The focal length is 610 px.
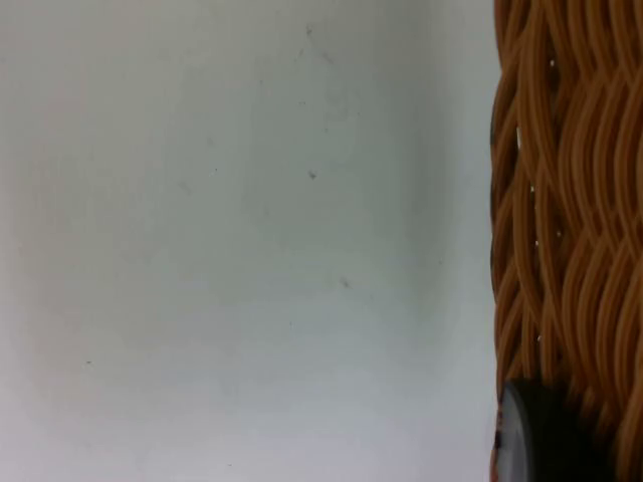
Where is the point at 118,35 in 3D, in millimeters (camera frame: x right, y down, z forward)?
(-89, -94, 268)

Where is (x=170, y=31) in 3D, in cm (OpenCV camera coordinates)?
(-6.9, -9.9, 27.8)

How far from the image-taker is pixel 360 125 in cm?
32.5

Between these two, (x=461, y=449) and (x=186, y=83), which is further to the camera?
(x=461, y=449)

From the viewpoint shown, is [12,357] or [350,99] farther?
[350,99]

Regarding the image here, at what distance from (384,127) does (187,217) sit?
0.390ft

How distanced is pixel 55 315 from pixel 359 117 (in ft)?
0.575

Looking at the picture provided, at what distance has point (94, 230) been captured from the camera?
0.265m

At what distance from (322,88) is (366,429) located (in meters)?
0.179

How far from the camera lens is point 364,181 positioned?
326mm

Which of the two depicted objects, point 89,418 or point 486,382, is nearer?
point 89,418

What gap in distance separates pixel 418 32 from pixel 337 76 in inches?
2.29

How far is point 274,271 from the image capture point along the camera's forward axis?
0.993ft

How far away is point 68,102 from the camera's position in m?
0.260

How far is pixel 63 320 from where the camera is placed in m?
0.260

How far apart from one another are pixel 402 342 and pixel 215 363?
0.344 ft

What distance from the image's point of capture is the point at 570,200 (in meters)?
0.111

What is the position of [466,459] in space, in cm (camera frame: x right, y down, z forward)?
(8.2, 12.0, 35.9)

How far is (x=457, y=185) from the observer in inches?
13.95

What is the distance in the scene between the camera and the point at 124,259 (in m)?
0.271

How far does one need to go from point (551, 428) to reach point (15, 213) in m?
0.226
